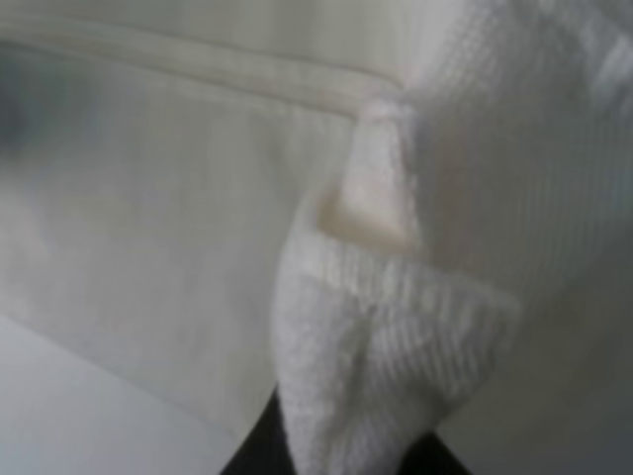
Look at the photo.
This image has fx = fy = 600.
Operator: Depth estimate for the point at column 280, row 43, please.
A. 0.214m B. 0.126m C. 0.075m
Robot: A
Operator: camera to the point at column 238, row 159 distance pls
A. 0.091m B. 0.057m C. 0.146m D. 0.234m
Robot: D
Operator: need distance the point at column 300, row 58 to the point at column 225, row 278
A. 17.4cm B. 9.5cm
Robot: B
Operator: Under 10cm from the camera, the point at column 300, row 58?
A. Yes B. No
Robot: B
